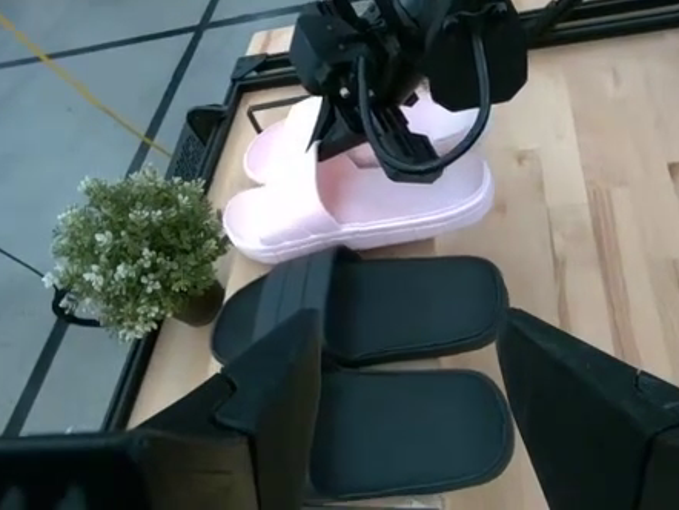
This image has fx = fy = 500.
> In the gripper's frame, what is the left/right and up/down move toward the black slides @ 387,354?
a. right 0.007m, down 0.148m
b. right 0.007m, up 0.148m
a. right 0.007m, down 0.148m
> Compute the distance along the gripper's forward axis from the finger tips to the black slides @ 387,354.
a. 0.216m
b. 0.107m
a. 0.216m
